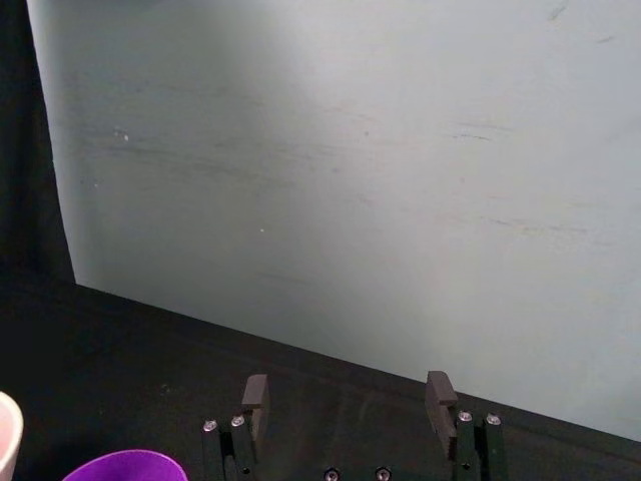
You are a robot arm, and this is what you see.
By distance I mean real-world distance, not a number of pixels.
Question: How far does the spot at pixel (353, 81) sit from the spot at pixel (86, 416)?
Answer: about 58.4 cm

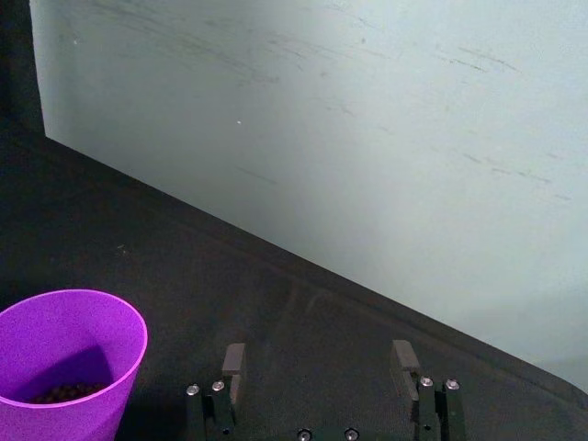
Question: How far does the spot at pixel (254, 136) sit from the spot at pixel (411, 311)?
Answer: about 45.8 cm

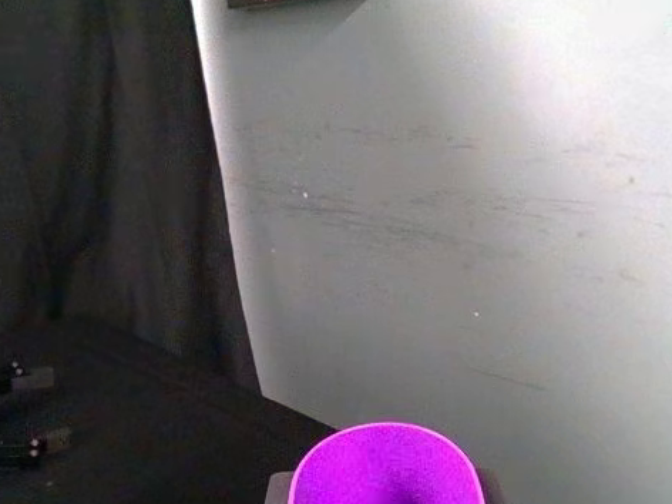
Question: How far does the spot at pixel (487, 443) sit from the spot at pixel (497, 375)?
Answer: about 12.5 cm

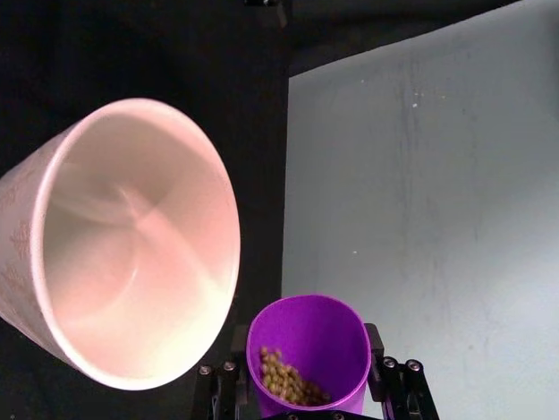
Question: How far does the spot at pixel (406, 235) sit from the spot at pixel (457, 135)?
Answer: about 23.3 cm

